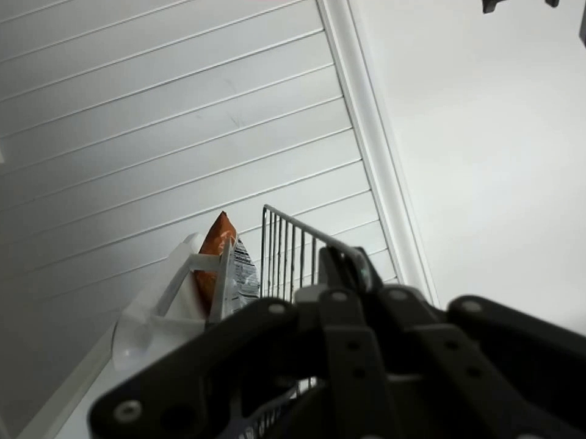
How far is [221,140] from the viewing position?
3.596ft

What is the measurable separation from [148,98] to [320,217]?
51.9 centimetres

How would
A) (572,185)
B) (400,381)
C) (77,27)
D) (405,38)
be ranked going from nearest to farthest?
(400,381) < (77,27) < (405,38) < (572,185)

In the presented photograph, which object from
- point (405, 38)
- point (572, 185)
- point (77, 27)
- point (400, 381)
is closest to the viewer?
point (400, 381)

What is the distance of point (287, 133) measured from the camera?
1118mm

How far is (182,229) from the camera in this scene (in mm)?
1107

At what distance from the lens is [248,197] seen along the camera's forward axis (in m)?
1.126

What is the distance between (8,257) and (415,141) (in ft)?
3.458

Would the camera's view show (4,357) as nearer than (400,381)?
No

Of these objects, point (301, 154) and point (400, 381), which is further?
point (301, 154)

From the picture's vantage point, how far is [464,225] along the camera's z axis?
3.982ft

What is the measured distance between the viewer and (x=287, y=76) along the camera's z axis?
3.606ft

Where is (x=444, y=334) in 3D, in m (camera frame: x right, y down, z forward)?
(0.034, 0.026, 0.104)

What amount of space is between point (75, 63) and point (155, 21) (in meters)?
0.212

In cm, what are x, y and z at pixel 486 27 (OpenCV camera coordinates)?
(47.8, -47.8, 115.3)

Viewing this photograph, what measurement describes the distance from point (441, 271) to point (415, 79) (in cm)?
50.1

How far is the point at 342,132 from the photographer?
113.9cm

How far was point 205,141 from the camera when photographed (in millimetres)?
1090

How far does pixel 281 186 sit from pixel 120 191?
1.304ft

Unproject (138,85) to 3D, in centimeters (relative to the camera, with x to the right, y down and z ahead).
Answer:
(-36.8, -31.9, 104.5)

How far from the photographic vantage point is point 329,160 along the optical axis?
1.144m

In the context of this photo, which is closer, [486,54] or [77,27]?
[77,27]

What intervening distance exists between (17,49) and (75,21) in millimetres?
149
